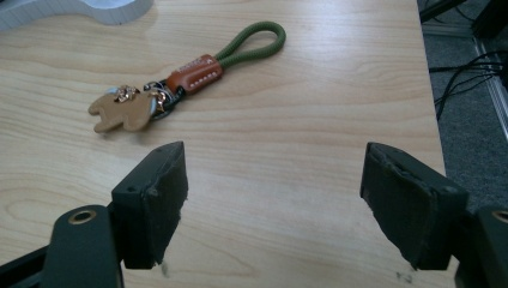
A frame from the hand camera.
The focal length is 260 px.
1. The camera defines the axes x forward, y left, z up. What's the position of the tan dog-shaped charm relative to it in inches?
7.0, 3.4, 1.0
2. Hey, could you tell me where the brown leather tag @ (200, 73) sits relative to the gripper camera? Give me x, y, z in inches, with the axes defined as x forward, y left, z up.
7.4, 1.5, 2.0
